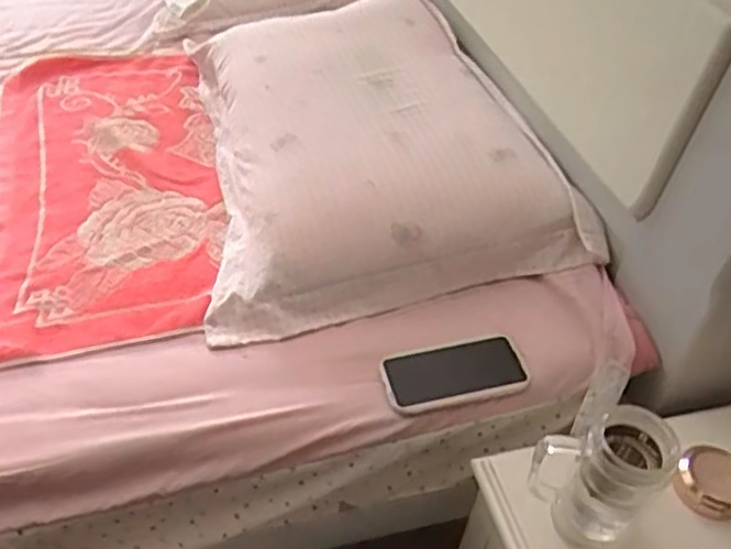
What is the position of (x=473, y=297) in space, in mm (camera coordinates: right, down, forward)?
(132, 28, 890)

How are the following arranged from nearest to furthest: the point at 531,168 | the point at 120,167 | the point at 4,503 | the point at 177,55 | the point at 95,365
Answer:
the point at 4,503, the point at 95,365, the point at 531,168, the point at 120,167, the point at 177,55

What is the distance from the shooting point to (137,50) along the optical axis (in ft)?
4.570

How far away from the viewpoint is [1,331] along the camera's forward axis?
83.9 cm

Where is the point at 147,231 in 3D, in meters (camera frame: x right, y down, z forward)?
(-0.304, -0.060, 1.009)

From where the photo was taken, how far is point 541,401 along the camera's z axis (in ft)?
2.733

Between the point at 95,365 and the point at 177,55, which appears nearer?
the point at 95,365

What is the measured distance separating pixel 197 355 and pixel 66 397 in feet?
0.477

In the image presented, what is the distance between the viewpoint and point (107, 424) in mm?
752

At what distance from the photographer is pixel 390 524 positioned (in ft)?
3.022

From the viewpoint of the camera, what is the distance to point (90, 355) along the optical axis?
81.9 cm

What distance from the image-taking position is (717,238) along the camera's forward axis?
79.4 centimetres

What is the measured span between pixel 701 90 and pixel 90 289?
0.728 meters

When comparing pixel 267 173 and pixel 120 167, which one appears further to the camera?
pixel 120 167

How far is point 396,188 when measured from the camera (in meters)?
0.917

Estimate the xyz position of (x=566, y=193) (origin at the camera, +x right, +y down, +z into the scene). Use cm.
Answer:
(25.0, -10.1, 90.8)

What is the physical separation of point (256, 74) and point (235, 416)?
1.849ft

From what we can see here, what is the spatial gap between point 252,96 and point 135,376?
19.45 inches

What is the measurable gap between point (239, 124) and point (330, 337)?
0.407 m

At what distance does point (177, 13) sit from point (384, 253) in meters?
0.854

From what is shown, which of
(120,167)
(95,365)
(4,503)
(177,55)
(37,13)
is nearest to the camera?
(4,503)

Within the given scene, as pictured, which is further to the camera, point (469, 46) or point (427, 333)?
point (469, 46)

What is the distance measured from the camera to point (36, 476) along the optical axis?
722 mm
